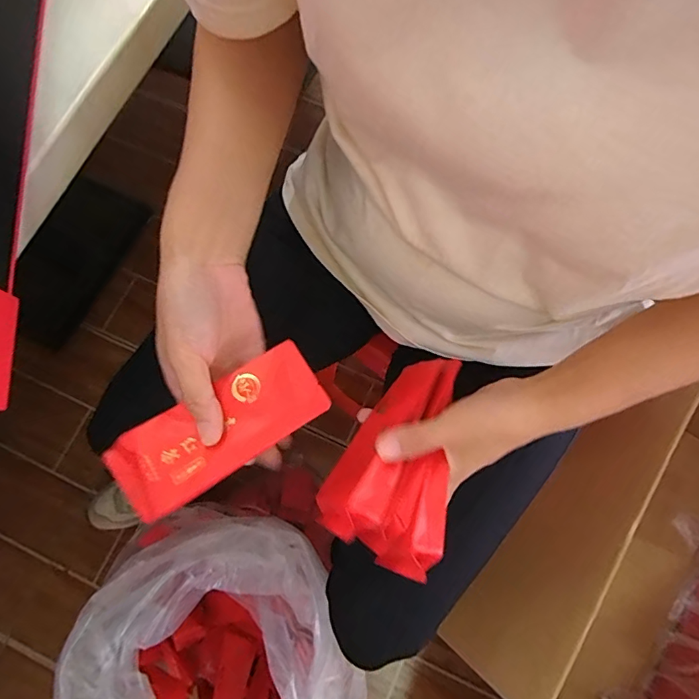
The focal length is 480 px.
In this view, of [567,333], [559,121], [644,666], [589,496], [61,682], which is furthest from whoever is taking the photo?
[644,666]

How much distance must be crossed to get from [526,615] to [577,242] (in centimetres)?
58.6

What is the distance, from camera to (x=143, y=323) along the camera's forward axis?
45.57 inches

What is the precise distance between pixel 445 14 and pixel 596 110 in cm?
7.1

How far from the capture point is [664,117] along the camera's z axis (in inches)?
7.11

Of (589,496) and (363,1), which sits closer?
(363,1)

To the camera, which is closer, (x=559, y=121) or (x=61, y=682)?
(x=559, y=121)

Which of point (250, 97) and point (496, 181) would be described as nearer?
point (496, 181)

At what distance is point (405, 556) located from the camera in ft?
1.040

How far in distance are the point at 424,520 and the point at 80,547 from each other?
923mm

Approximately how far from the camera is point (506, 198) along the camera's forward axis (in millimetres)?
245

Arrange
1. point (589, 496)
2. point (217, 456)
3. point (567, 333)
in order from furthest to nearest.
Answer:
1. point (589, 496)
2. point (567, 333)
3. point (217, 456)

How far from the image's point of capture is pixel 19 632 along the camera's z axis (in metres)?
0.938

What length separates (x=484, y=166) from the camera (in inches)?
9.20

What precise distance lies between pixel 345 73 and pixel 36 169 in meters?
0.230

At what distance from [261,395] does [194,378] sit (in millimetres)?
46

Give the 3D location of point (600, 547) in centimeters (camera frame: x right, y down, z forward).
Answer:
(33.5, 26.4, 63.7)

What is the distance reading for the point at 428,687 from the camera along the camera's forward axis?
869mm

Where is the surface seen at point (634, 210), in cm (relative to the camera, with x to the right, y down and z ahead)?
(12.6, -6.1, 21.1)

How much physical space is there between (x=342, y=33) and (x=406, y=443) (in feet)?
0.764

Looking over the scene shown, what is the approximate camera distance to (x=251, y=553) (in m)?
0.592

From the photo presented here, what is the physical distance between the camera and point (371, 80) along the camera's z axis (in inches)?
8.83

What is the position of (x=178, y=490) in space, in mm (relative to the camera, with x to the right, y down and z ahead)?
(-107, 88, 298)
